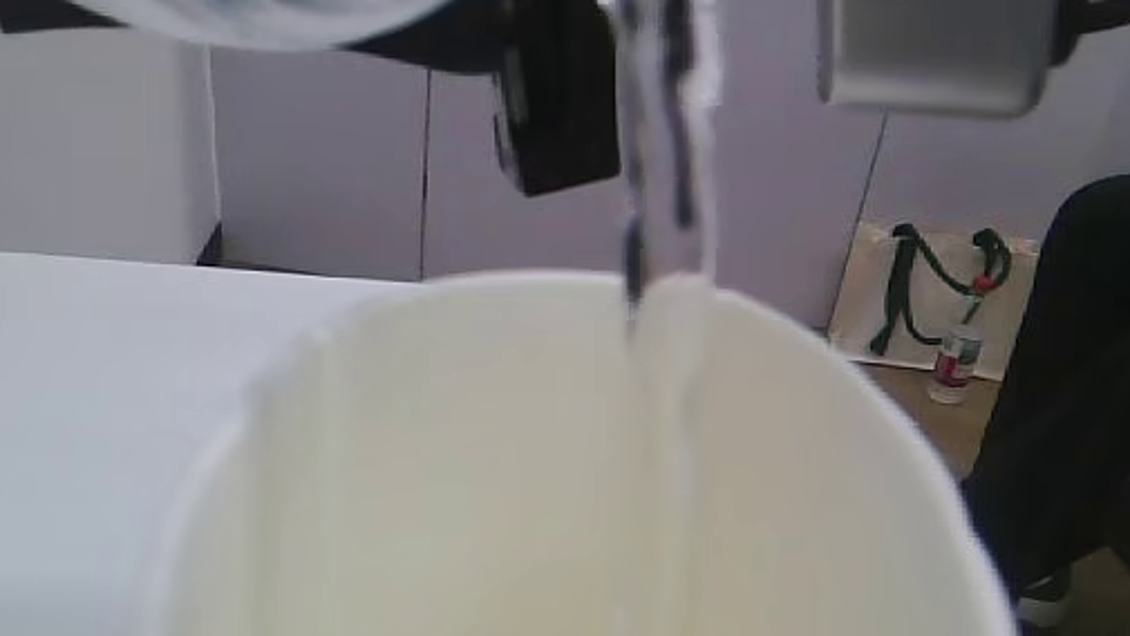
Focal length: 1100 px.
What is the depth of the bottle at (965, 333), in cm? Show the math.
Real size ≈ 25.1 cm
Edge pixels: (943, 401), (985, 276)
Size in the image = sqrt((985 - 943)^2 + (401 - 276)^2) = 132 px
Distance from the camera = focal length * real size / size in the image = 1100 * 25.1 / 132 = 209.2 cm
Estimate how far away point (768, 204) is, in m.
2.082
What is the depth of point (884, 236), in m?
2.099
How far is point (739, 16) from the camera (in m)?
1.895
